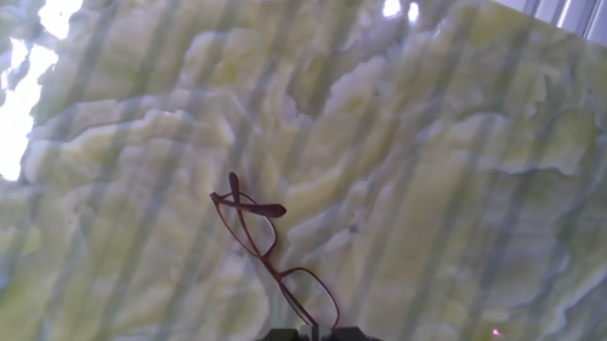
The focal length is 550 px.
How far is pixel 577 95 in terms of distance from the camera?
0.38 metres

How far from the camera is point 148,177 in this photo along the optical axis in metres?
0.39

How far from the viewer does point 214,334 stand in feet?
1.27

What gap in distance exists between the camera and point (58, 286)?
15.38 inches

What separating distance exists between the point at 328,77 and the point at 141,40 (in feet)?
0.44

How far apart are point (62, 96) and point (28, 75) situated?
0.03 metres

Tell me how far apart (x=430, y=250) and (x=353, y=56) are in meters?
0.15

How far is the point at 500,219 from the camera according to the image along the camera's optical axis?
0.38m

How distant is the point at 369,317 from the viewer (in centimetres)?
38.3

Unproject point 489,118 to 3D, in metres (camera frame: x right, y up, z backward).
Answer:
(0.132, 0.037, -0.385)

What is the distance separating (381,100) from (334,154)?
0.05 m

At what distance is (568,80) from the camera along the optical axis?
1.258ft

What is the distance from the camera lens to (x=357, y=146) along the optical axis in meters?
0.39

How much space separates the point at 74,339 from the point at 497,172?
1.046 ft

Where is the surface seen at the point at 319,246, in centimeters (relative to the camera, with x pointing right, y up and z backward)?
(1.2, -5.4, -38.6)

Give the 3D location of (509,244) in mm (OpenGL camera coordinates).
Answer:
(145, -52, -381)

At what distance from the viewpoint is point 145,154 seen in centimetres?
39.2

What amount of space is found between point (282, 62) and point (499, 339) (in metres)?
0.25
